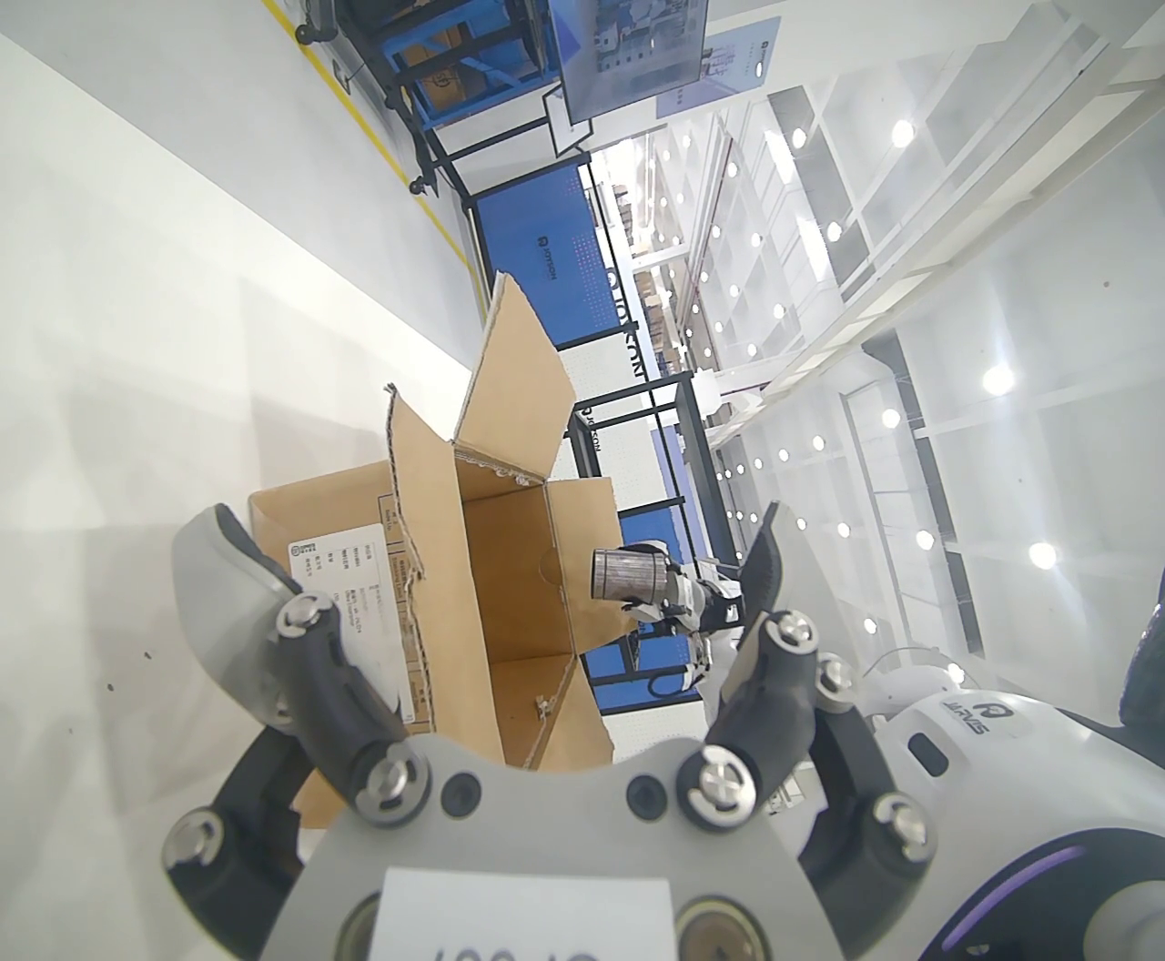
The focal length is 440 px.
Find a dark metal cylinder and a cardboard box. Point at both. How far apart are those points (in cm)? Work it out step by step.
Dark metal cylinder: pixel (621, 575), depth: about 43.9 cm
Cardboard box: pixel (491, 545), depth: about 58.2 cm
Offset in the image plane: about 15.2 cm
Depth offset = 58.2 - 43.9 = 14.3 cm
Distance = sqrt(offset in the image plane^2 + depth offset^2) = sqrt(15.2^2 + 14.3^2) = 20.9 cm
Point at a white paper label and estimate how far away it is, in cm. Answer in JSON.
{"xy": [434, 915], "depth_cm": 4.7}
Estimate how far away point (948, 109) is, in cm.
301.0
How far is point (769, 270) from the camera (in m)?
5.166
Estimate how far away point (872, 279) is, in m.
4.088
